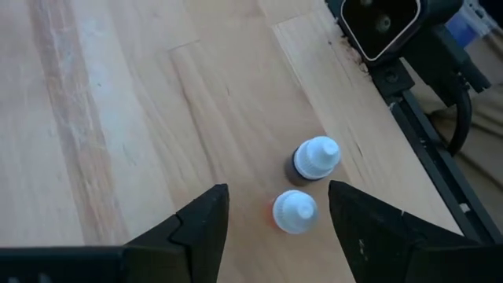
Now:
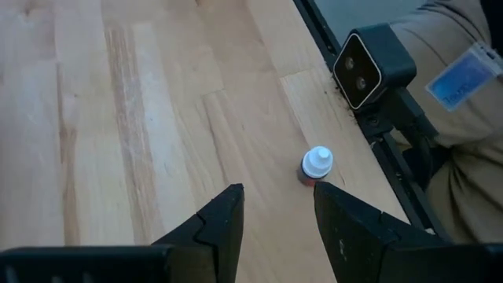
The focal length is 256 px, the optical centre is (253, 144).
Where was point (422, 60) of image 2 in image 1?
hidden
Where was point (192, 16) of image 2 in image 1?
out of view
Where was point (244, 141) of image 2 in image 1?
[230, 108]
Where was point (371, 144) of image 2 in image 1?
[390, 105]
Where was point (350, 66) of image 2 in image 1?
[368, 2]
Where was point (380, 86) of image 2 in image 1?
[415, 23]
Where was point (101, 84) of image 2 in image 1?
[19, 37]
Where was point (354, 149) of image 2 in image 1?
[371, 113]
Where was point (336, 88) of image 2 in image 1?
[343, 37]
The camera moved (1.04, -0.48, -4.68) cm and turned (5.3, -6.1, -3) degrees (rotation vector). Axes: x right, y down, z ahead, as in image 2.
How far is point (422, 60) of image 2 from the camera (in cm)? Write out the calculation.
Match in image 1: hidden, so can't triangulate
Estimated depth ~ 47.6 cm
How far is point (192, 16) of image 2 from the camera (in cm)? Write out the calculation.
Match in image 1: out of view, so can't triangulate
Estimated depth ~ 24.7 cm
